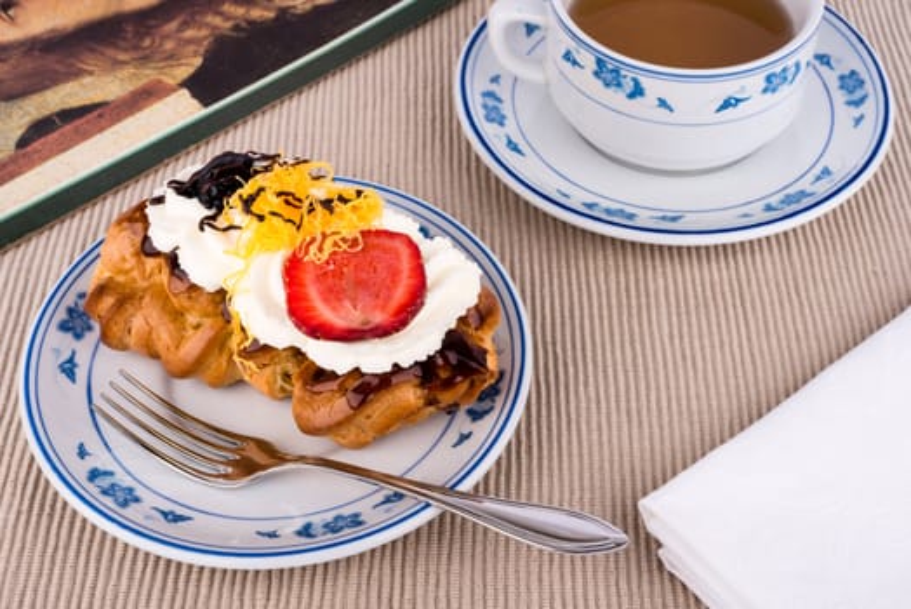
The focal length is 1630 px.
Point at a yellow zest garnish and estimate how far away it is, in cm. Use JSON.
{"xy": [294, 218], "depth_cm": 47.7}
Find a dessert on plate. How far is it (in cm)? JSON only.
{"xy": [298, 296], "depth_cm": 46.7}
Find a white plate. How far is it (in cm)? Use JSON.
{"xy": [272, 500], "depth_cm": 46.5}
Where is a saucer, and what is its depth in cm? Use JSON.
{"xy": [682, 200], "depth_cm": 54.8}
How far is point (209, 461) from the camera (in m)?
0.469
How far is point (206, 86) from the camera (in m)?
0.606
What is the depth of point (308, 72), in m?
0.612
